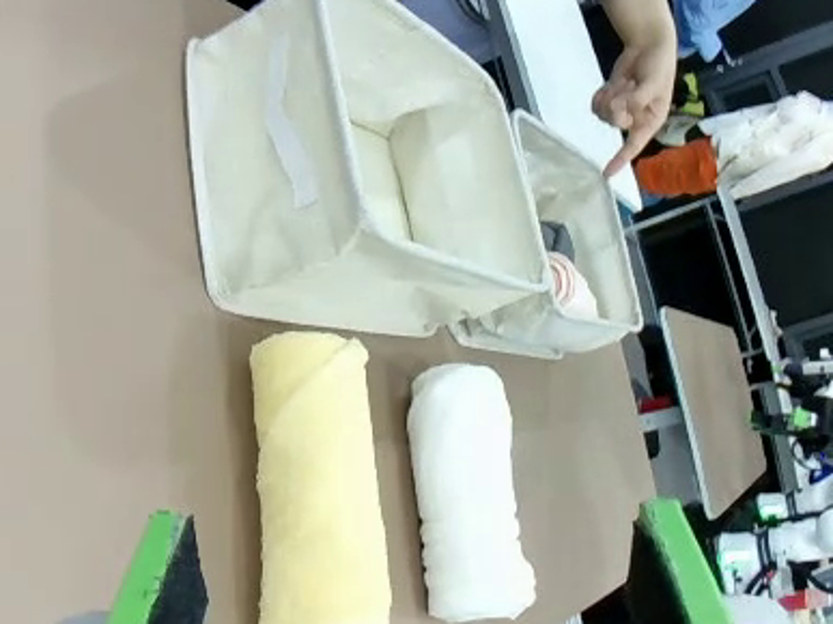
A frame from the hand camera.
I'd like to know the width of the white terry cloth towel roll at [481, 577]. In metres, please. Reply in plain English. A grasp on the white terry cloth towel roll at [481, 577] requires a jaw opening of about 0.078 m.
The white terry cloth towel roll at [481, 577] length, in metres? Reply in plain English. Along its longest axis, the white terry cloth towel roll at [481, 577] measures 0.203 m.
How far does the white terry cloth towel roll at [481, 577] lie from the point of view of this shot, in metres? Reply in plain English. The distance between the lens and the white terry cloth towel roll at [481, 577] is 0.568 m.
